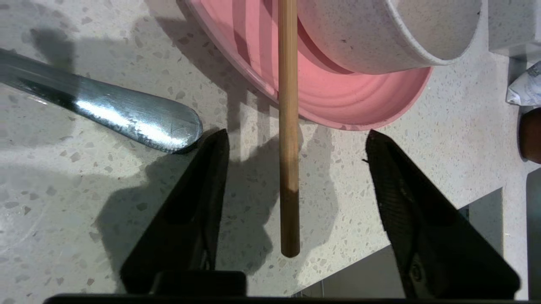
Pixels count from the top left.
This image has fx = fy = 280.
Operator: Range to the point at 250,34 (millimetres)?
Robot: 135 millimetres
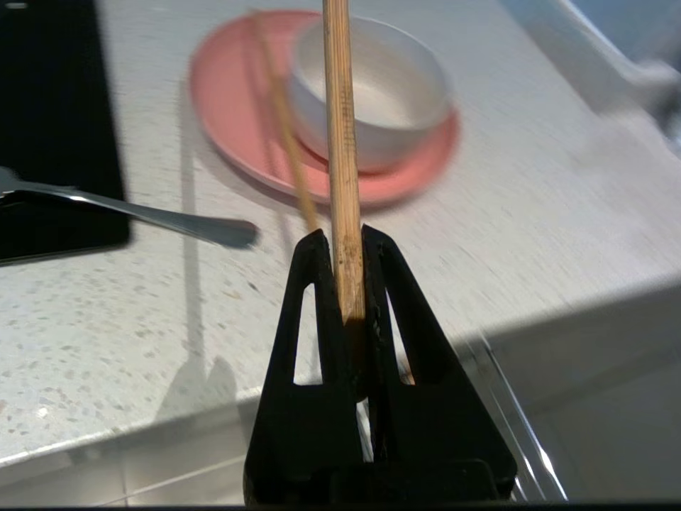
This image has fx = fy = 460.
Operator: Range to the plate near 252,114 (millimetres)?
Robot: 335 millimetres
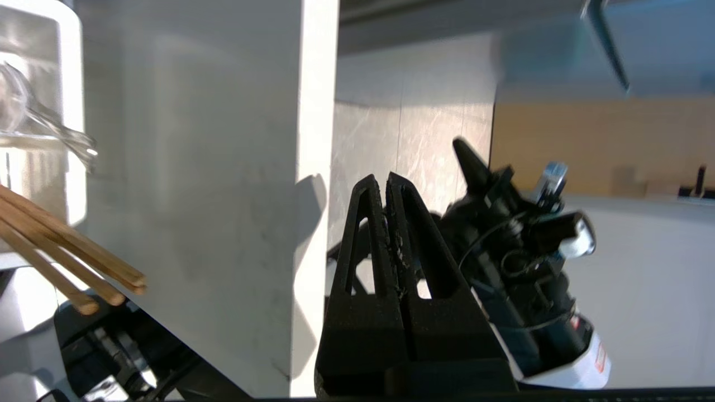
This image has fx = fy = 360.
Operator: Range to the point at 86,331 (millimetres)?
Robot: 545 millimetres
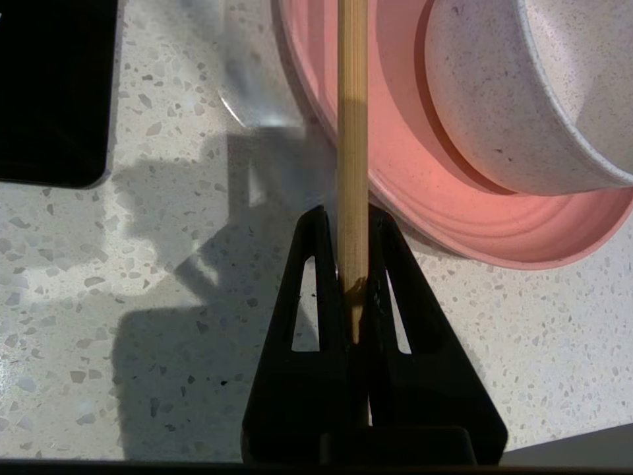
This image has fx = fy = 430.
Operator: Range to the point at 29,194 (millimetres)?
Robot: 121 millimetres
